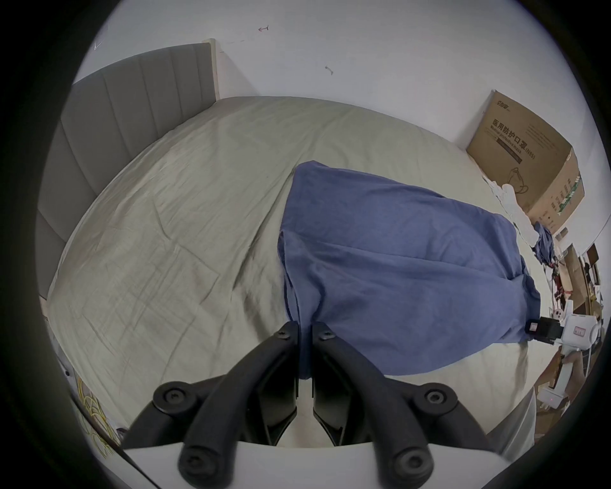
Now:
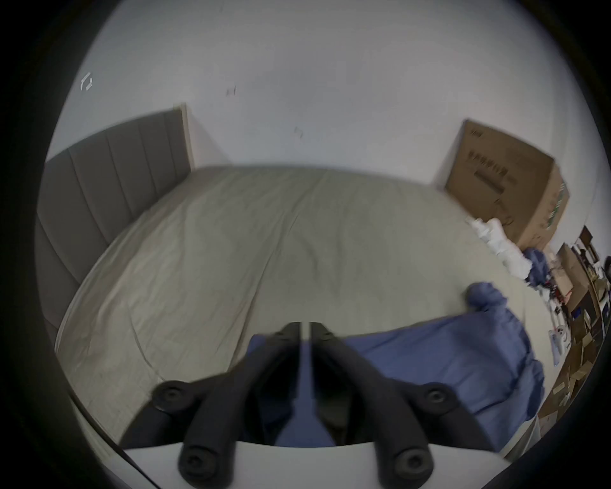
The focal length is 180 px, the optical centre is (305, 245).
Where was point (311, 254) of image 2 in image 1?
[342, 155]
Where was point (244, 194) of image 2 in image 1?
[275, 113]
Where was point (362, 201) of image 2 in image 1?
[388, 133]
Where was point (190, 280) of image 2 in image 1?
[223, 165]
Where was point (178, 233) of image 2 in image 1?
[210, 137]
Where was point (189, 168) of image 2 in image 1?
[215, 99]
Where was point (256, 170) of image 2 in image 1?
[284, 99]
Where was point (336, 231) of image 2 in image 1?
[364, 146]
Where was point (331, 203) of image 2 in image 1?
[359, 128]
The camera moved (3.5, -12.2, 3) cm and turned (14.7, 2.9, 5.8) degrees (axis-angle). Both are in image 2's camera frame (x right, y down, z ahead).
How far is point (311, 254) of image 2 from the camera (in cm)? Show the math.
Same point in image 1: (342, 155)
Lens distortion: too large to triangulate
Depth ≈ 37.0 cm
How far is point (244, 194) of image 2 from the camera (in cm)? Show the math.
Same point in image 1: (275, 113)
Lens distortion: too large to triangulate
Depth ≈ 55.8 cm
